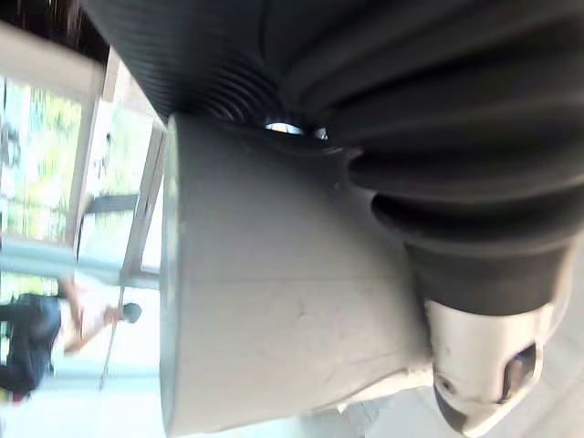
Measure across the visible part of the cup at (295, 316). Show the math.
True size ~ 6.5 cm
Edge pixels: (295, 149), (295, 414)
Size in the image = 414 - 149 = 265 px
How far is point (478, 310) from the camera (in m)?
0.06
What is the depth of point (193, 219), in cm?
6.1
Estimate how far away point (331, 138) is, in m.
0.06
